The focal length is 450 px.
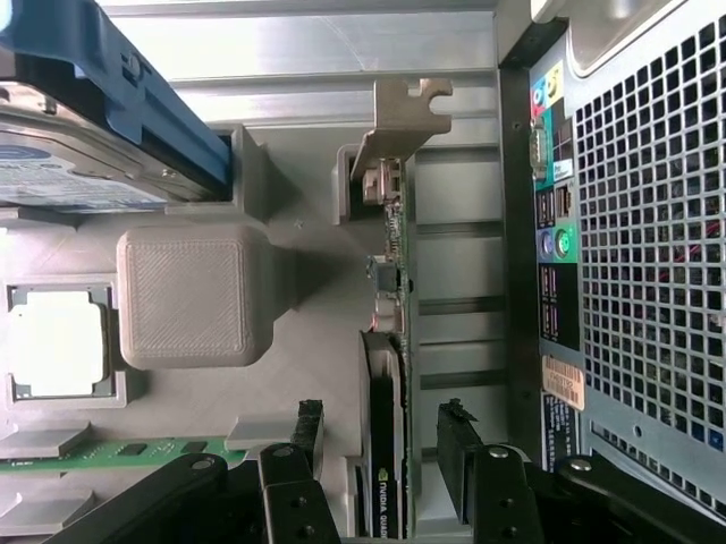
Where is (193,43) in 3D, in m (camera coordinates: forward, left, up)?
(0.229, 0.087, 0.121)

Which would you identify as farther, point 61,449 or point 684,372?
point 61,449

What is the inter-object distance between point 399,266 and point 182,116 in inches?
3.28

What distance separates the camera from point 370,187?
17.0 centimetres

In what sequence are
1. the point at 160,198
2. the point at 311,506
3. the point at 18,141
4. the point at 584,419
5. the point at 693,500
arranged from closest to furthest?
1. the point at 311,506
2. the point at 18,141
3. the point at 693,500
4. the point at 160,198
5. the point at 584,419

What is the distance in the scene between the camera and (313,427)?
0.124m

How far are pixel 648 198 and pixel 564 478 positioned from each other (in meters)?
0.096

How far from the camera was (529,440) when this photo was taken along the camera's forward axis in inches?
8.79

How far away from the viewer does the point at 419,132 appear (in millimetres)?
111

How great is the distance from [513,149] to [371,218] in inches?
3.01

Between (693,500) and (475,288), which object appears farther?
(475,288)

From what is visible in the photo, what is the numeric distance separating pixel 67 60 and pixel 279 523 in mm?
87

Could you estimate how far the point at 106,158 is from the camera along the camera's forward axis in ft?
0.389

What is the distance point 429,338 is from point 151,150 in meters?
0.163

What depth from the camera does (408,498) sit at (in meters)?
0.155

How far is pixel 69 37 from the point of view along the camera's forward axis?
0.248 ft

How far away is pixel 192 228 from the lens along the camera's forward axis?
0.088 m

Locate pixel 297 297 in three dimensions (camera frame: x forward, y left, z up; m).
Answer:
(0.229, 0.033, -0.010)

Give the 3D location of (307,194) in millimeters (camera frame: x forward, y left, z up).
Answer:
(228, 27, 42)

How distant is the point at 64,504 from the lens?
0.713ft

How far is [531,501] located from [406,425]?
74 mm

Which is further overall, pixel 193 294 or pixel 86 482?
pixel 86 482

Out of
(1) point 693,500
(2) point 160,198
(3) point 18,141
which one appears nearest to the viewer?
(3) point 18,141
